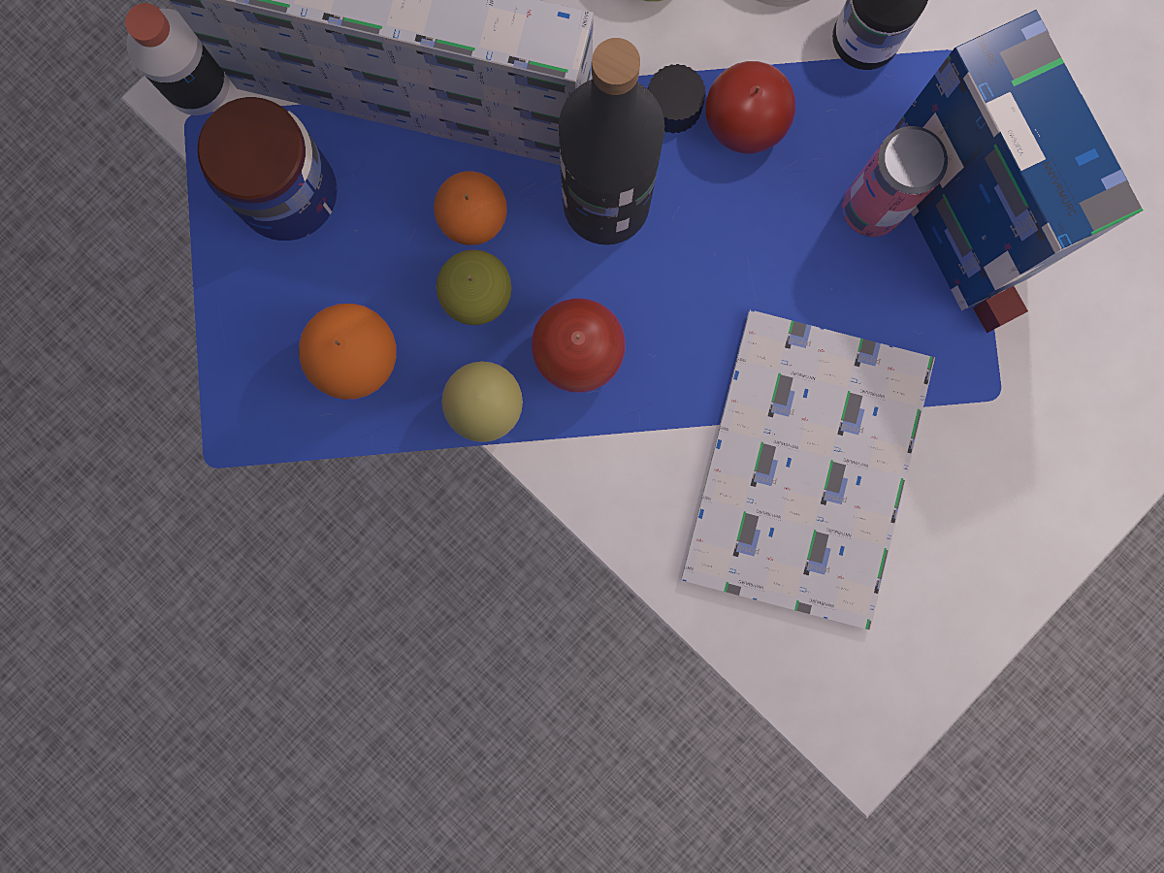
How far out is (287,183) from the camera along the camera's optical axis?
0.907 meters

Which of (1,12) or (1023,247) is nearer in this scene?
(1023,247)

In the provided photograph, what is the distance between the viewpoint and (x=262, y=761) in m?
1.618

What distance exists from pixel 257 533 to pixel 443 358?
74.6 cm

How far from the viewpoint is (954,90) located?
33.25 inches

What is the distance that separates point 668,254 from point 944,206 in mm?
230

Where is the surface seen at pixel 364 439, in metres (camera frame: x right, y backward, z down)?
(-0.187, -1.005, 0.003)

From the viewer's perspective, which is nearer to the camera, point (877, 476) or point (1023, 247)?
point (1023, 247)

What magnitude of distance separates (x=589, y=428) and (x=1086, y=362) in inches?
17.03

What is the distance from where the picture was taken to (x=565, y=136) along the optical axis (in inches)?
32.69

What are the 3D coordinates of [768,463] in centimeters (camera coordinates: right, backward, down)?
(15.8, -99.3, 2.3)

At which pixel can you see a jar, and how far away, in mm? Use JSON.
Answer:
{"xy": [267, 168], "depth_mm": 905}

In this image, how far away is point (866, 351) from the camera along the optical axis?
1002 millimetres

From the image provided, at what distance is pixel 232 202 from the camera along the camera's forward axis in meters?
0.920

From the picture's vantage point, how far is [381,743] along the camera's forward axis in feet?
5.316

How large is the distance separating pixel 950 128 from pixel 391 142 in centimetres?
46.8

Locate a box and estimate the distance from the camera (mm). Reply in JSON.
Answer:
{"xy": [1014, 162], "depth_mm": 810}

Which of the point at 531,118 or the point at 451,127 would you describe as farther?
the point at 451,127

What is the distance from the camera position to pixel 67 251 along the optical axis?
168.3 centimetres
